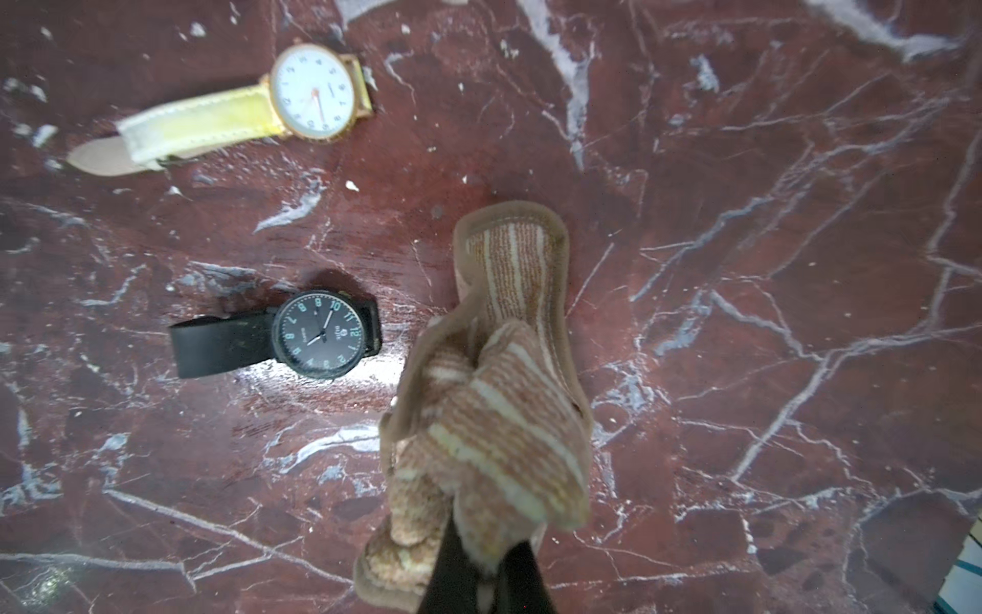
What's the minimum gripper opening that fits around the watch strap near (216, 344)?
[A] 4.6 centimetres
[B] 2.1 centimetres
[B] 2.1 centimetres
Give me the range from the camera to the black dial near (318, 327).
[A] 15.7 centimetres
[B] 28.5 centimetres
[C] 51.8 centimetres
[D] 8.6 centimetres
[A] 15.7 centimetres
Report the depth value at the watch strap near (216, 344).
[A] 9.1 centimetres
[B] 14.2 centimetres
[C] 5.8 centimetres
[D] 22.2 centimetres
[B] 14.2 centimetres
